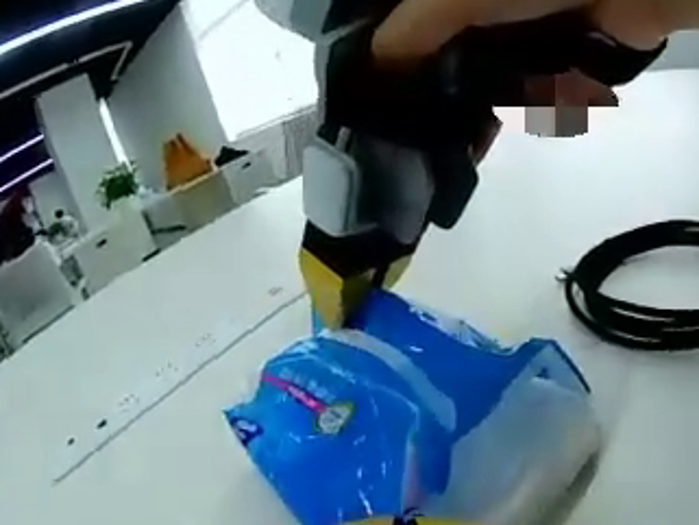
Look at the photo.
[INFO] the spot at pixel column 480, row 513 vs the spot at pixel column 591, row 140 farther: the spot at pixel column 591, row 140
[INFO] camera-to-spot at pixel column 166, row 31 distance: 433 cm
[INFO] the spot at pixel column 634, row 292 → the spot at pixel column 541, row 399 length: 14 cm
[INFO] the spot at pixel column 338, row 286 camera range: 18 cm
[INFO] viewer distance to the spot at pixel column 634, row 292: 23 cm
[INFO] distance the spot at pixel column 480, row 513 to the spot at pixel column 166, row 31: 539 cm
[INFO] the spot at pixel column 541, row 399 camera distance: 14 cm
